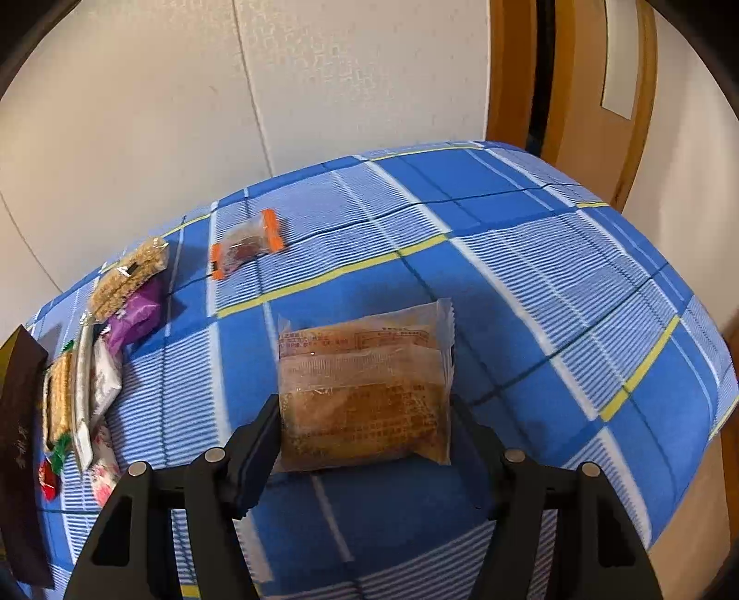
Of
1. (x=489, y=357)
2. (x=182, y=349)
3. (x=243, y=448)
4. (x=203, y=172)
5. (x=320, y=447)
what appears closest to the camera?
(x=243, y=448)

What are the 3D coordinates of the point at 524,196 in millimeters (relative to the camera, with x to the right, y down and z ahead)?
(162, -125, 231)

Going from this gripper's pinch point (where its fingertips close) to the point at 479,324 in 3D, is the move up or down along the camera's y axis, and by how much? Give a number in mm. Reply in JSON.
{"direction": "up", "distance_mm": 35}

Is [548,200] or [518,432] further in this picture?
[548,200]

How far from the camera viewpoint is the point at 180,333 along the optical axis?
16.2 centimetres

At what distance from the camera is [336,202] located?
232 mm

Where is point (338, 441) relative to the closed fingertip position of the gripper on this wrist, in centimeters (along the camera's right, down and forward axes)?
(-1.0, 0.7, -3.2)

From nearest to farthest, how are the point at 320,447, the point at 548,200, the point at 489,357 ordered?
the point at 320,447 < the point at 489,357 < the point at 548,200

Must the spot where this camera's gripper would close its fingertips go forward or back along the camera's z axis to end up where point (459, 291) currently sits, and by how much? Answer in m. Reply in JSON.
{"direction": "forward", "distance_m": 0.032}

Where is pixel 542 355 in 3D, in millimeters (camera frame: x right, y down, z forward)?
(96, 18, 130)

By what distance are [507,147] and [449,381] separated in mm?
398

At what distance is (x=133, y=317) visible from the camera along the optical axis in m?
0.142

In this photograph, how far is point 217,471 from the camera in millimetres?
64

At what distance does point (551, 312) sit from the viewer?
5.72 inches

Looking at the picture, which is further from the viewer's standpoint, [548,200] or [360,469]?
[548,200]

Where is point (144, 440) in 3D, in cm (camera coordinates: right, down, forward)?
(-12.6, 6.8, 11.7)

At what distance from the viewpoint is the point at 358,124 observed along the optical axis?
30.9cm

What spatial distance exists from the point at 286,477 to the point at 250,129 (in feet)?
1.144

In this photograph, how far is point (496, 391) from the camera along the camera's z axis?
0.401 ft

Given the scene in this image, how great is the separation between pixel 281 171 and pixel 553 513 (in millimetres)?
414

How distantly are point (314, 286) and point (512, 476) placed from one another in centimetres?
14.8

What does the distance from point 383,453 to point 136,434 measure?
0.145 metres

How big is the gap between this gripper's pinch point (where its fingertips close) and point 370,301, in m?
0.059

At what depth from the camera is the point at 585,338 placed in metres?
0.132

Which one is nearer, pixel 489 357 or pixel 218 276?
pixel 489 357

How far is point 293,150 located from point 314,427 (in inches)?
13.25

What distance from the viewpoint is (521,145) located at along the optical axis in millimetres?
418
